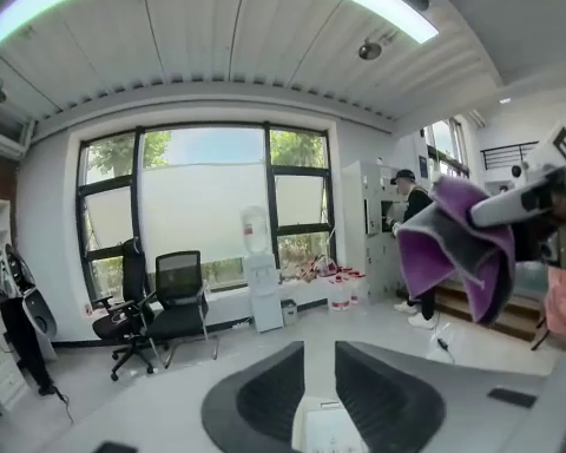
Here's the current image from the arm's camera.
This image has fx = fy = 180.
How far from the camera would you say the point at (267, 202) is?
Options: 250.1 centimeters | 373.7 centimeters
250.1 centimeters
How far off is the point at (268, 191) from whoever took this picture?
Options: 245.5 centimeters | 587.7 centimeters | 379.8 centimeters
245.5 centimeters
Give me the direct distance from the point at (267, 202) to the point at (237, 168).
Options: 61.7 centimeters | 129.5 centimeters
61.7 centimeters
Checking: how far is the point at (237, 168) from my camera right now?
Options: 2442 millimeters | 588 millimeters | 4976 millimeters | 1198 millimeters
2442 millimeters
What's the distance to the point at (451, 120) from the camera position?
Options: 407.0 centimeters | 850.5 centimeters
407.0 centimeters
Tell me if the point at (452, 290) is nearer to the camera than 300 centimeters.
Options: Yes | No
Yes
